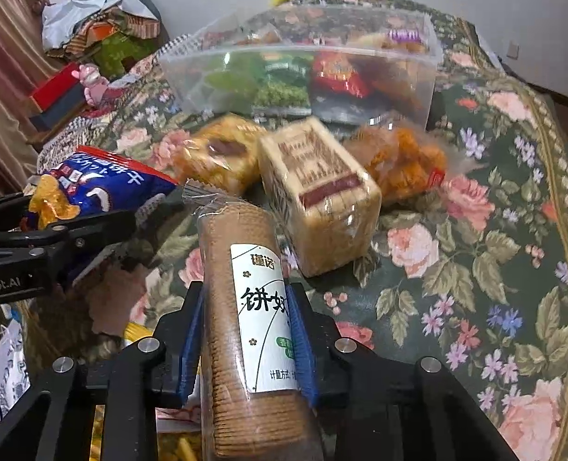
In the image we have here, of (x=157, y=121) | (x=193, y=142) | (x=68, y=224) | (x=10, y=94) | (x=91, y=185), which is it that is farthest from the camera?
(x=10, y=94)

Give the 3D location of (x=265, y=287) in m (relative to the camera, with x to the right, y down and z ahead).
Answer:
(-0.006, 0.020, 0.099)

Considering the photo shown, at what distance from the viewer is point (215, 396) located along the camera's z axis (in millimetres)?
76

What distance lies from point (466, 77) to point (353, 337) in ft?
1.228

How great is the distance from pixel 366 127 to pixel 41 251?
175 mm

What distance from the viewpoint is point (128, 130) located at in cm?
29.2

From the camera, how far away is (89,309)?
155 mm

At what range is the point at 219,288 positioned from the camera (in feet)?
0.326

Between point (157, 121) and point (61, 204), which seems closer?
point (61, 204)

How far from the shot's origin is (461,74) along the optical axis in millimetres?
323

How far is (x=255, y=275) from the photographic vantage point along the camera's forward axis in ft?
0.330

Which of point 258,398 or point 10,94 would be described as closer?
point 258,398

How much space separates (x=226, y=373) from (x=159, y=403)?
0.024m

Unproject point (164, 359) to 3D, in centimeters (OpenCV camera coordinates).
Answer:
(-3.2, 3.7, 7.1)

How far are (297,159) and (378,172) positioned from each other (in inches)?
1.93

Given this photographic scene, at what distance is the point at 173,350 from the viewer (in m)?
0.073

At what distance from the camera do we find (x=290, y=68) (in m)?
0.202

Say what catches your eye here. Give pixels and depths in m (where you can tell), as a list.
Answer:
- clear box [299,67]
- desk [507,276]
- round biscuit roll [252,332]: 0.088 m
